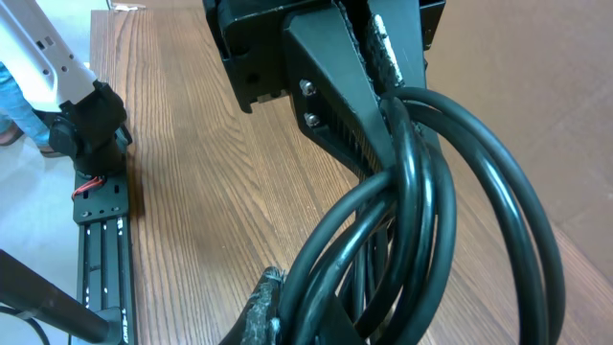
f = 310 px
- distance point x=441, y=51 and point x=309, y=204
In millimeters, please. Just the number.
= 591
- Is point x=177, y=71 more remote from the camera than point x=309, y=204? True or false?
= True
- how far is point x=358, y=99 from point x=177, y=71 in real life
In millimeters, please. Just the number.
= 717
